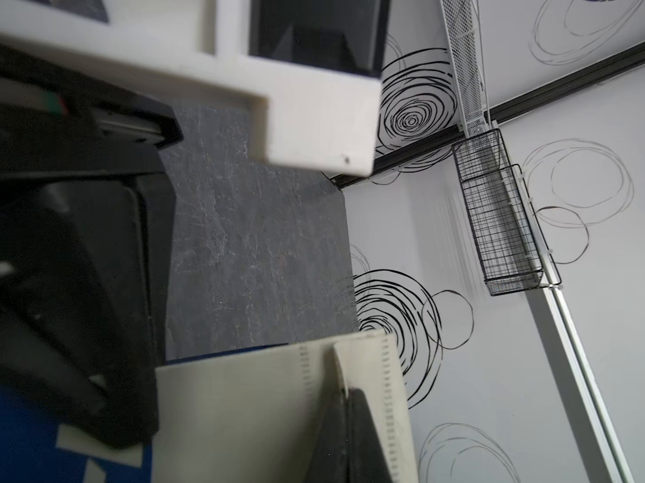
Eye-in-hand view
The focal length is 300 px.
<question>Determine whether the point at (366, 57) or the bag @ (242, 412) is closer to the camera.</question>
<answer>the point at (366, 57)</answer>
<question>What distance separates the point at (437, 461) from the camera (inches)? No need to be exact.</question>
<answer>24 in</answer>
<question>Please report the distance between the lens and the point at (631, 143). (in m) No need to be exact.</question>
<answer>0.56 m</answer>
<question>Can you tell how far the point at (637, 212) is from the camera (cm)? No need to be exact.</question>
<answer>53 cm</answer>
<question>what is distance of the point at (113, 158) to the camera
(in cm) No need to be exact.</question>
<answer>9 cm</answer>
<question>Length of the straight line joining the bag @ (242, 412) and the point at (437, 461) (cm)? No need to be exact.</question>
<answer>67 cm</answer>
